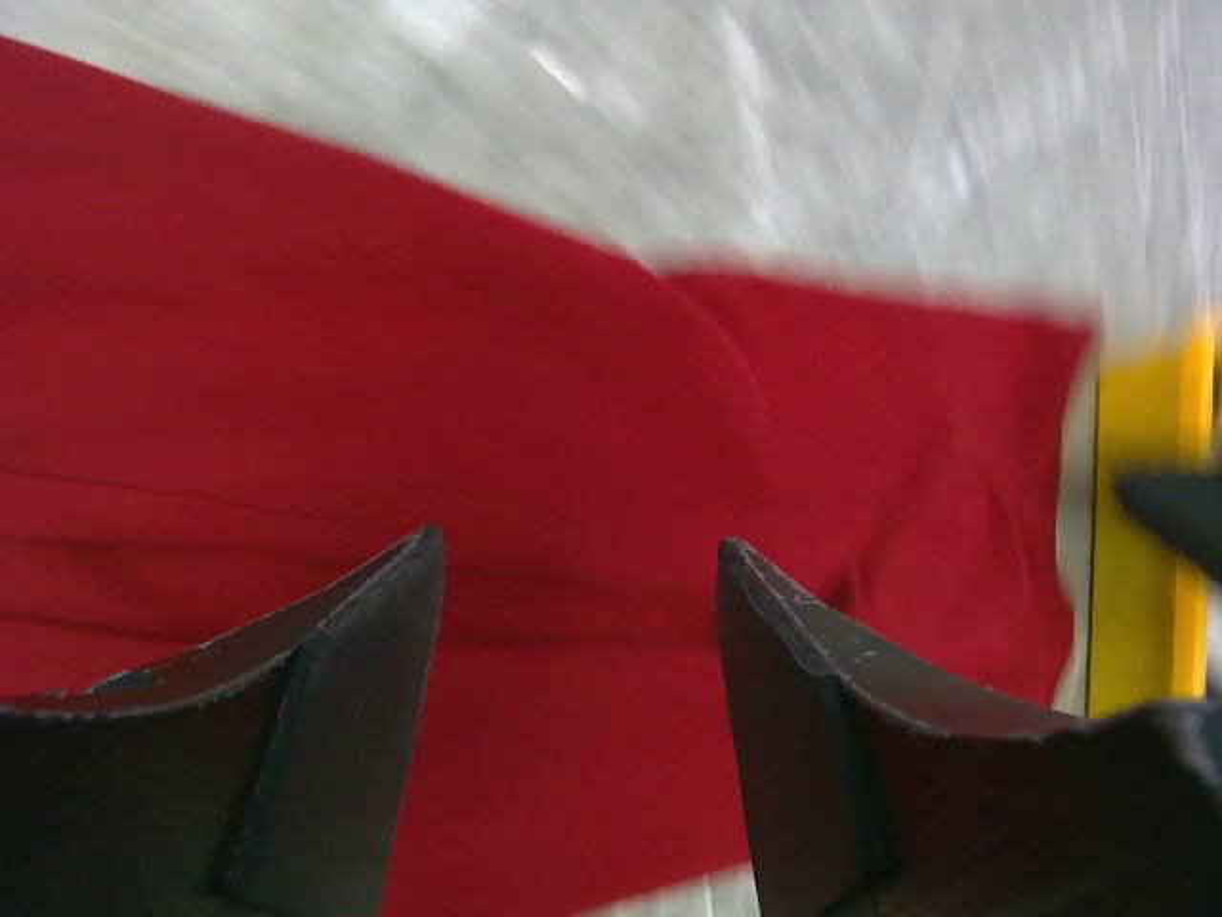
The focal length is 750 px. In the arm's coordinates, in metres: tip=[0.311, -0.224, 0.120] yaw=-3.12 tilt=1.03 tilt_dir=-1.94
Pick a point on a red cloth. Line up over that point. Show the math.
Red cloth: pixel (287, 352)
Spot straight below the gripper: (416, 527)
Offset right in the image ≈ -0.041 m
Offset up in the image ≈ 0.049 m
Image right, in the arm's axes = (cos(yaw), sin(yaw)) = (cos(-3.12), sin(-3.12)) = (-1.000, -0.022)
Image up, in the arm's axes = (-sin(yaw), cos(yaw)) = (0.022, -1.000)
Move = offset right * image right + offset up * image up = -0.041 * (-1.000, -0.022) + 0.049 * (0.022, -1.000) = (0.042, -0.048) m
Target = tip + move = (0.311, -0.224) + (0.042, -0.048) = (0.353, -0.272) m
Length of the move = sqrt(0.042^2 + (-0.048)^2) = 0.064 m
Lined up already (within 0.02 m)? 0.064 >= 0.02, so no
